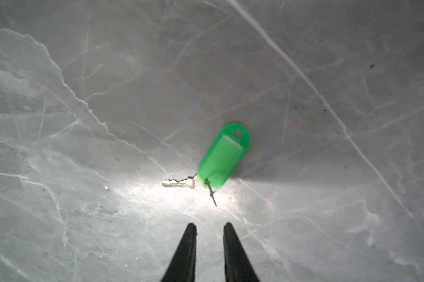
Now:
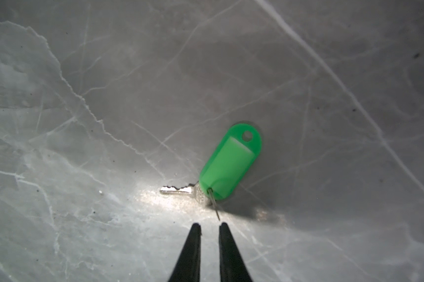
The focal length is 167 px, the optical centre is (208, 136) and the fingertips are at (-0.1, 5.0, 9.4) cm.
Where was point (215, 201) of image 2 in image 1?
[212, 190]
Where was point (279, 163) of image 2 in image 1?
[265, 155]
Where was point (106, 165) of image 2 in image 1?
[111, 163]
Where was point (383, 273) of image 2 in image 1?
[347, 240]
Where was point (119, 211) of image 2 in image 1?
[124, 204]
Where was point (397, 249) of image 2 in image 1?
[358, 220]
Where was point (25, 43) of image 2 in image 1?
[24, 50]
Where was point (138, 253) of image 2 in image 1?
[143, 239]
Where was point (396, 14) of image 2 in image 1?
[357, 32]
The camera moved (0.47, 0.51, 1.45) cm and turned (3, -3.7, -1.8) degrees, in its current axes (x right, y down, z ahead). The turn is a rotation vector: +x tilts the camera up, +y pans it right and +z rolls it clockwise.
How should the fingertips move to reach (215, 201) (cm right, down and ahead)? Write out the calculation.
Same point in image 1: (212, 190)
Lens distortion: small
Without the rotation = (212, 190) rotated by (-3, 3.7, 1.8) degrees = (221, 200)
Disparity in x = 221 - 215 = 6 px, too small to triangulate
Estimated depth ≈ 10.8 cm
Right of the camera ≈ 0.5 cm
Down from the camera ≈ 3.9 cm
Offset = (right, down, depth) - fingertips = (0.5, 3.9, 10.8) - (-0.1, 5.0, 9.4) = (0.6, -1.1, 1.4) cm
Between the fingers? no
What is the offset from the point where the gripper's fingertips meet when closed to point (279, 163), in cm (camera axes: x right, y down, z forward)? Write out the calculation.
Same point in image 1: (265, 155)
Lens distortion: small
Without the rotation = (265, 155) rotated by (-3, 3.7, 1.8) degrees = (277, 167)
Disparity in y = 167 - 163 = 4 px, too small to triangulate
Estimated depth ≈ 9.7 cm
Right of the camera = (x - centre x) * depth / focal length = (279 - 208) * 9.7 / 167 = 4.1 cm
Down from the camera = (y - centre y) * depth / focal length = (163 - 136) * 9.7 / 167 = 1.6 cm
Offset = (right, down, depth) - fingertips = (4.1, 1.6, 9.7) - (-0.1, 5.0, 9.4) = (4.2, -3.4, 0.3) cm
Between the fingers? no
